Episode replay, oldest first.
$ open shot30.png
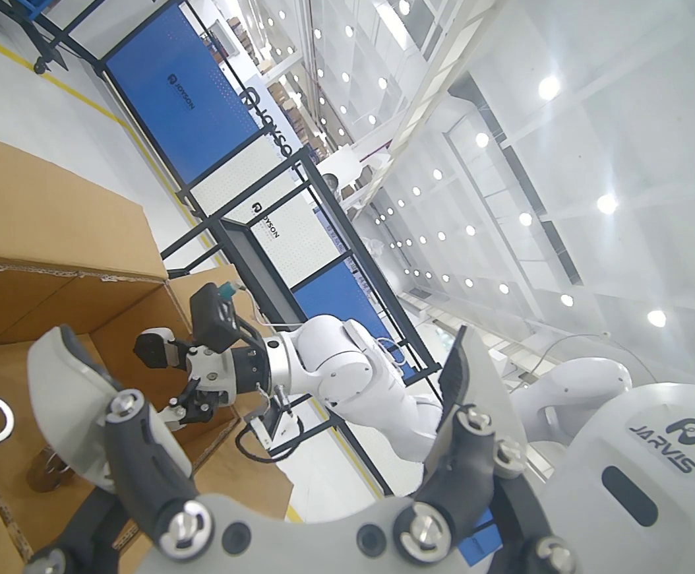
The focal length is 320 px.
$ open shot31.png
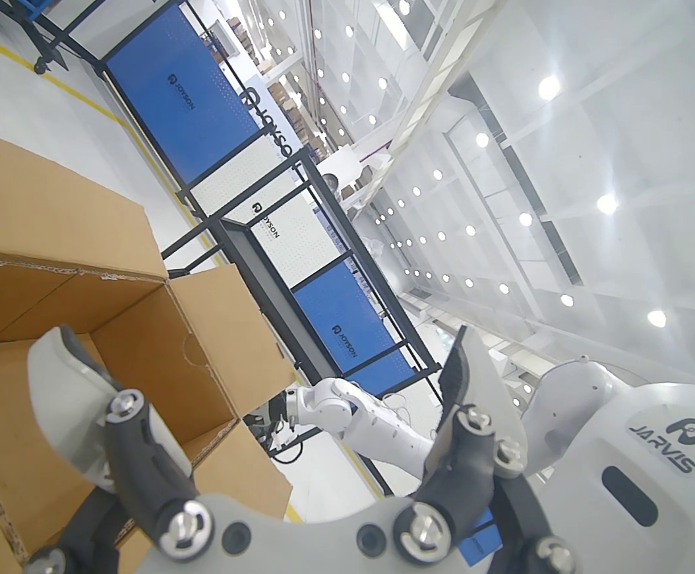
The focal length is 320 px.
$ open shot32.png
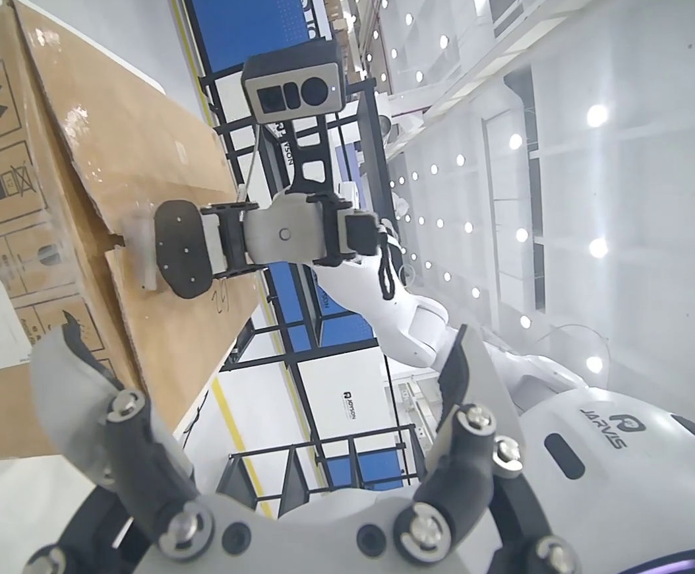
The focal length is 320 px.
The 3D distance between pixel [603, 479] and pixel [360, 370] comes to three hundred eighteen centimetres.
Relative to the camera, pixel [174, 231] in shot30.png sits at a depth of two hundred thirty-nine centimetres.
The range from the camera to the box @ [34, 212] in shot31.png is twenty-five centimetres.
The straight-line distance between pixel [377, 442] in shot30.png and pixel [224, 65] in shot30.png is four hundred nine centimetres.
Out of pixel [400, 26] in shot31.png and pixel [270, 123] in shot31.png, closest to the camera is pixel [270, 123] in shot31.png.
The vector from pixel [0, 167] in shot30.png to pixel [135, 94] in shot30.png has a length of three hundred fifty-three centimetres.
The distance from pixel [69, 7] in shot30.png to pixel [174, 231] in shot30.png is one hundred eighty-nine centimetres.
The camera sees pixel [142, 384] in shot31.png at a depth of forty-two centimetres.
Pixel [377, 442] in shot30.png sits three hundred nineteen centimetres from the camera.
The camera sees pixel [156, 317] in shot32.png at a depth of nineteen centimetres.
